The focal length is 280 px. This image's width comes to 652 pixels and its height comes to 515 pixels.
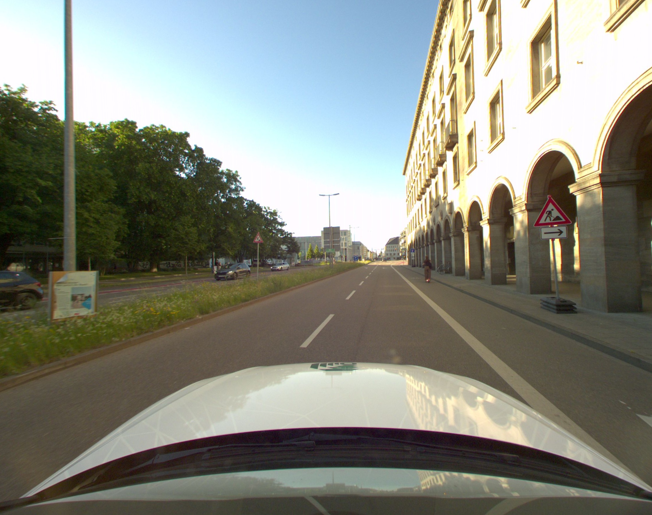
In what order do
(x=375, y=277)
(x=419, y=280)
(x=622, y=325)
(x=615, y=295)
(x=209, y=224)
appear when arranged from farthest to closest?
(x=209, y=224)
(x=375, y=277)
(x=419, y=280)
(x=615, y=295)
(x=622, y=325)

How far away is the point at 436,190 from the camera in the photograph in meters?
27.6

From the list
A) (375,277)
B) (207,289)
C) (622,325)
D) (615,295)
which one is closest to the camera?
(622,325)

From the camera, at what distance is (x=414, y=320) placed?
6.96m

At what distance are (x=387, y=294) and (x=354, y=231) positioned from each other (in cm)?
5220

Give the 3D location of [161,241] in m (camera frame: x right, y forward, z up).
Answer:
(-19.13, 33.17, 1.88)

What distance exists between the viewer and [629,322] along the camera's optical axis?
5.71m

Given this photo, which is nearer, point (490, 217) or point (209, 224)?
point (490, 217)

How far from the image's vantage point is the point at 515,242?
11.3 meters

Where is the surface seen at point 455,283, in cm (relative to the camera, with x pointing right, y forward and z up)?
(723, 1567, -141)

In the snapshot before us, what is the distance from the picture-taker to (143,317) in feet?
19.8

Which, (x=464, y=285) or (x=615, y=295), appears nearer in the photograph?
(x=615, y=295)

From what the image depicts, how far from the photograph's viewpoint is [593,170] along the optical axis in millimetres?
7002

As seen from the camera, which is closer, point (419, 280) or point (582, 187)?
point (582, 187)

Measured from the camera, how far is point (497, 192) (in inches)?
531

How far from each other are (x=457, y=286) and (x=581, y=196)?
7361 mm

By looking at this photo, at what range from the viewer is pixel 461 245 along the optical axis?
2107 cm

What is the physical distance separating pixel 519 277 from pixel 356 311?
24.5 ft

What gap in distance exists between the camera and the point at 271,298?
10.9 m

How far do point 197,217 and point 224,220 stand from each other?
13.2 m

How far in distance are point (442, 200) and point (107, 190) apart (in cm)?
2861

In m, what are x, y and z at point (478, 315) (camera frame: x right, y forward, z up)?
(4.08, 7.53, -1.52)

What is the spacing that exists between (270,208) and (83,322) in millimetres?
67405
